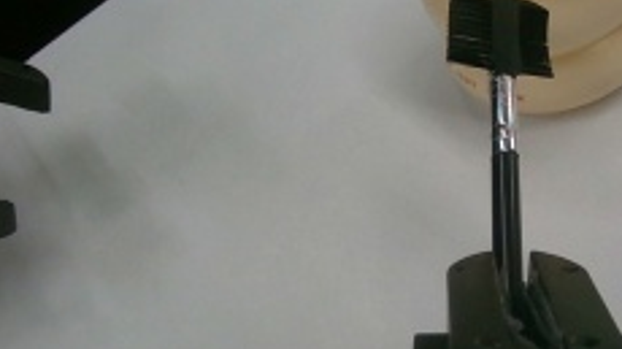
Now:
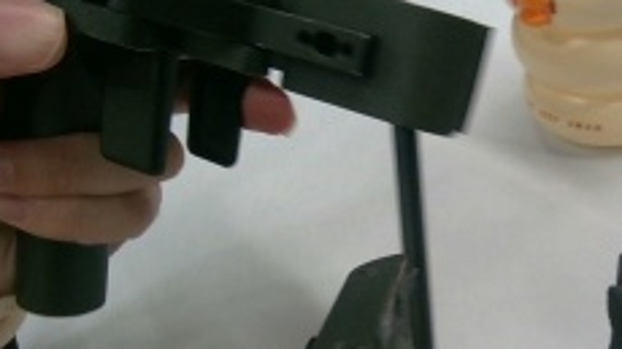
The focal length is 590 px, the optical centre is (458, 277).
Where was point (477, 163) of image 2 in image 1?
[388, 131]
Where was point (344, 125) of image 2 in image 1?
[250, 73]
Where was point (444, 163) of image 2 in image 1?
[358, 128]
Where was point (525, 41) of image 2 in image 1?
out of view
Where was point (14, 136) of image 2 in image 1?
out of view
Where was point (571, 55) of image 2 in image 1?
hidden
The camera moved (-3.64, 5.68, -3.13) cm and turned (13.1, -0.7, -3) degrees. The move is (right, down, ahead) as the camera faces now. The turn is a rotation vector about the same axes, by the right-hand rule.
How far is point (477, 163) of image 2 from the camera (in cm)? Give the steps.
Match in image 1: (388, 131)
Lens distortion: small
With the camera's turn undone = (388, 131) rotated by (-13.1, 0.7, 3) degrees = (401, 266)
Shift in y = 266 − 163 = 103 px
Pixels from centre = 266 − 277 = -11 px
Depth = (focal length × move down − pixels from centre × move ahead) ÷ shift = (590 × 5.68 − (-11) × (-3.13)) ÷ 103 = (3351.2 − 34.43) ÷ 103 = 3316.77 ÷ 103 = 32.2 cm
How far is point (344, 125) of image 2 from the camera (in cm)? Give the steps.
Match in image 1: (250, 73)
Lens distortion: small
With the camera's turn undone = (250, 73) rotated by (-13.1, 0.7, 3) degrees = (275, 206)
Shift in y = 206 − 125 = 81 px
Pixels from centre = 206 − 277 = -71 px
Depth = (focal length × move down − pixels from centre × move ahead) ÷ shift = (590 × 5.68 − (-71) × (-3.13)) ÷ 81 = (3351.2 − 222.23) ÷ 81 = 3128.97 ÷ 81 = 38.6 cm
